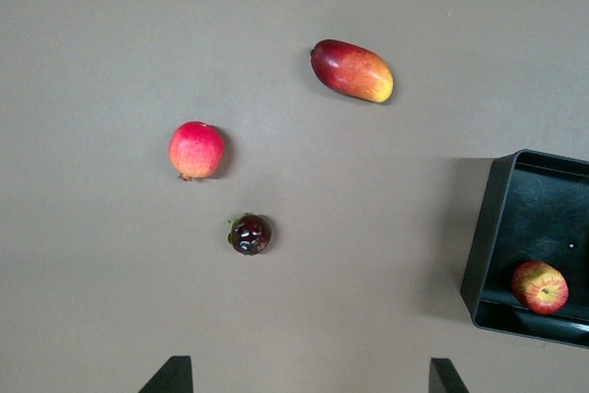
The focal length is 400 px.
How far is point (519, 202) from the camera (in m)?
0.61
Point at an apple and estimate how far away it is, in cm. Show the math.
Location: (538, 285)
Edge pixels: (527, 307), (552, 266)
Size in the image = sqrt((552 - 527)^2 + (307 - 266)^2) = 48 px
True size ≈ 6.8 cm
Distance from the camera = focal length * true size / size in the image = 400 * 6.8 / 48 = 56.7 cm
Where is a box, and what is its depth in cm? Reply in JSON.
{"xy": [545, 202], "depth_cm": 61.1}
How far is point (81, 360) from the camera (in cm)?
67.8
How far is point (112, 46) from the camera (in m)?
0.59
